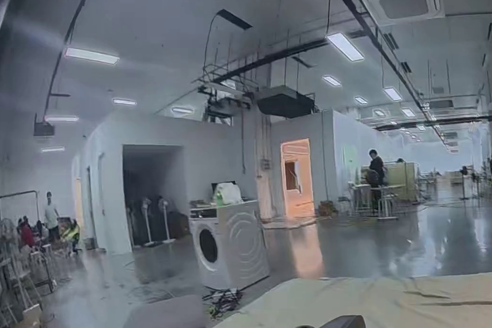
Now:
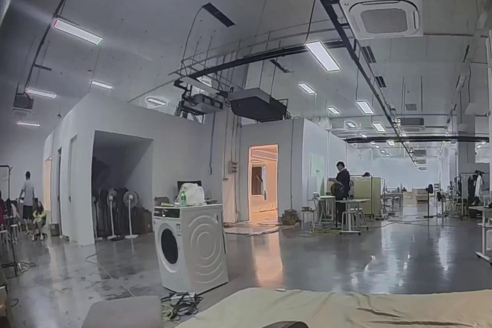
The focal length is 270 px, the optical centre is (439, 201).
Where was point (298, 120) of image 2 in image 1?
[326, 113]
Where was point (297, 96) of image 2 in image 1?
[323, 89]
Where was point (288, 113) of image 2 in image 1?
[316, 107]
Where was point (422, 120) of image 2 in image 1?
[451, 102]
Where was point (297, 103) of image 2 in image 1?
[323, 96]
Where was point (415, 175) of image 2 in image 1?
[448, 157]
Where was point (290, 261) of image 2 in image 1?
[329, 251]
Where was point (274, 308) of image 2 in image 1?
[319, 297]
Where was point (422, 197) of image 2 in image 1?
[456, 180]
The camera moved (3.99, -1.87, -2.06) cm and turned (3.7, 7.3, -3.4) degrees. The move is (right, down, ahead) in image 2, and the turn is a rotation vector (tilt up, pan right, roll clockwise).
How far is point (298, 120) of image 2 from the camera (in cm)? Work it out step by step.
Match in image 1: (326, 113)
Lens distortion: too large to triangulate
Depth ≈ 656.7 cm
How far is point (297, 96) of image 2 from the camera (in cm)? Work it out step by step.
Match in image 1: (323, 89)
Lens distortion: too large to triangulate
Depth ≈ 677.4 cm
